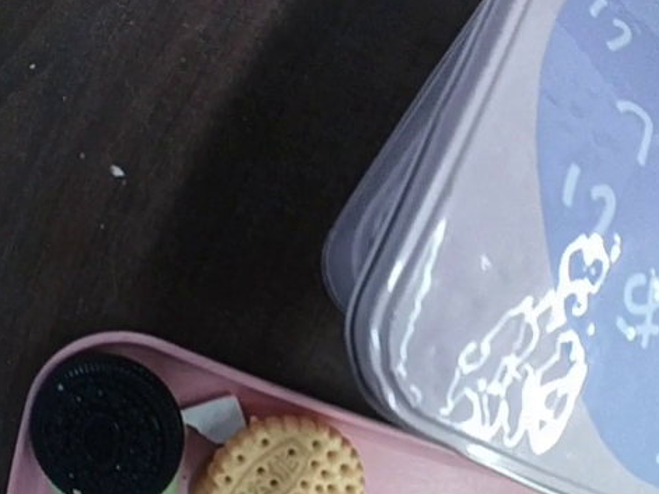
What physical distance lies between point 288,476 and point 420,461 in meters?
0.049

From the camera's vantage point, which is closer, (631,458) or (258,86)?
(631,458)

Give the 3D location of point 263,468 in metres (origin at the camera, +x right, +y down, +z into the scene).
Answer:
(-0.019, 0.062, 0.122)

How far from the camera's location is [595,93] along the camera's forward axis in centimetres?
9.2

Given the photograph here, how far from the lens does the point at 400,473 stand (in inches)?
5.74

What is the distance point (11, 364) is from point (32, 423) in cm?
3.1

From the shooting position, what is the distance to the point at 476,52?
9.0cm

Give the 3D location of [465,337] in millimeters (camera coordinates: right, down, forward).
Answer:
(25, 16, 83)

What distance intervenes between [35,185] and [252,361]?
0.303ft

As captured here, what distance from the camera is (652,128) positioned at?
9.4 cm

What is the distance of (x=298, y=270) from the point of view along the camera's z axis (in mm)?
147

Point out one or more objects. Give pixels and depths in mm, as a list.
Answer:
- tan biscuit (279, 490): 122 mm

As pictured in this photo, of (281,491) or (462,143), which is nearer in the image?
(462,143)

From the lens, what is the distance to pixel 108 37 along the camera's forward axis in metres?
0.140

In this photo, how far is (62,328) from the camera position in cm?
13.3

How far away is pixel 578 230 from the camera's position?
88mm

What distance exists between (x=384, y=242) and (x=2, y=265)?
0.413 ft

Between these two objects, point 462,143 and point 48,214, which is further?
point 48,214
